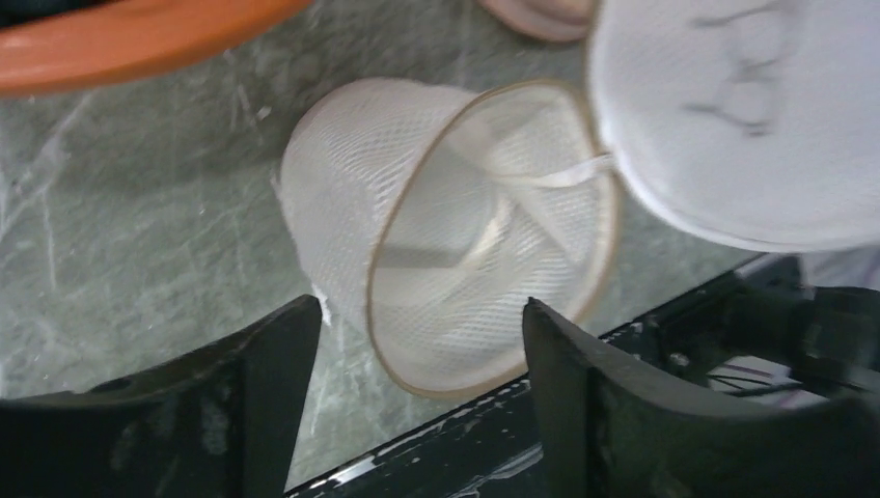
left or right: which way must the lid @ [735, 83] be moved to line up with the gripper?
Left.
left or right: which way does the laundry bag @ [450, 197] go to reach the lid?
Right.
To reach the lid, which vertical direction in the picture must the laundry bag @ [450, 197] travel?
Up.
